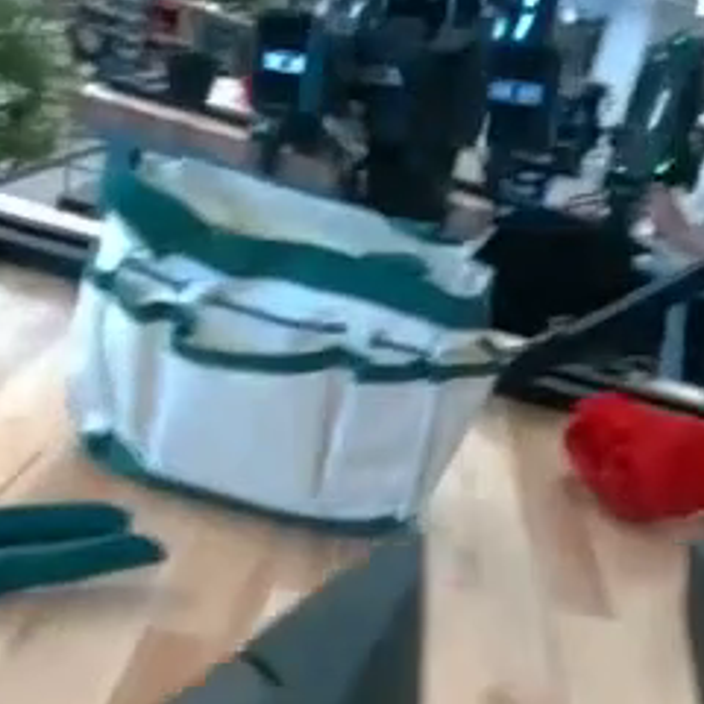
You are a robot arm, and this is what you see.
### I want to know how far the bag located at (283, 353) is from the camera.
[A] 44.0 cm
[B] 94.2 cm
A

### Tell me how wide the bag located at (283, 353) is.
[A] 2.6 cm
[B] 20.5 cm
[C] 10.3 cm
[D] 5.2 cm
B

